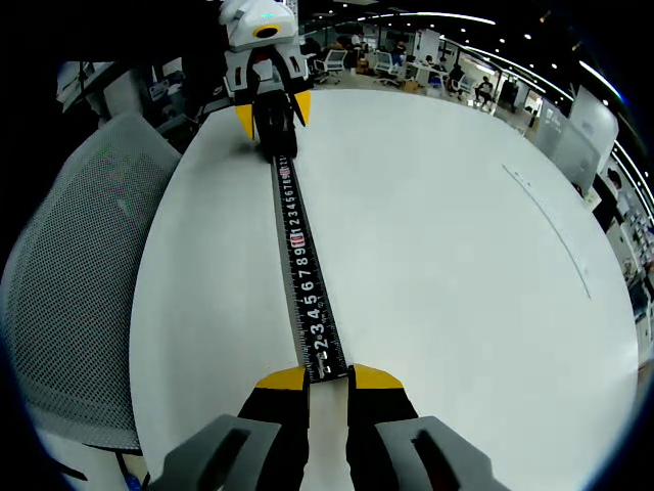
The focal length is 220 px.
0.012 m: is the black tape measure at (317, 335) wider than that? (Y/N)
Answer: Y
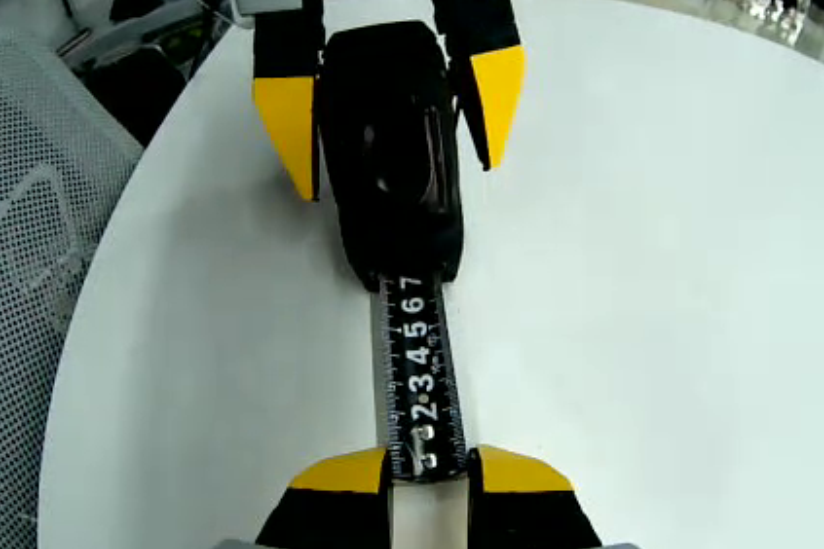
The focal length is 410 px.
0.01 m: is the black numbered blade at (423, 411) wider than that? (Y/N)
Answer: Y
